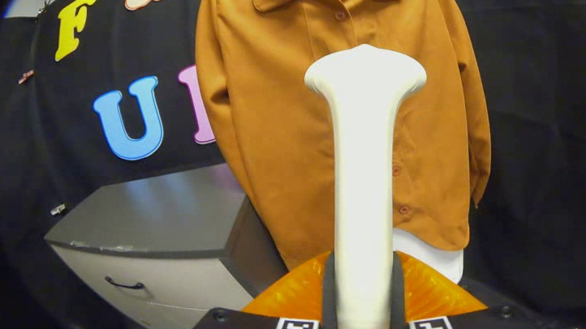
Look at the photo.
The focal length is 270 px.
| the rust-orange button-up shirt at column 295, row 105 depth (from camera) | 37.3 cm |
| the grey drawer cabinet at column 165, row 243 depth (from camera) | 31.3 cm |
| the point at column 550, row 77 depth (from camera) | 41.1 cm |
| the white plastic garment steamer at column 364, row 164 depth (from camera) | 13.1 cm |
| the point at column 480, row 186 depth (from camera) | 48.7 cm |
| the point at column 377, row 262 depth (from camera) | 11.6 cm |
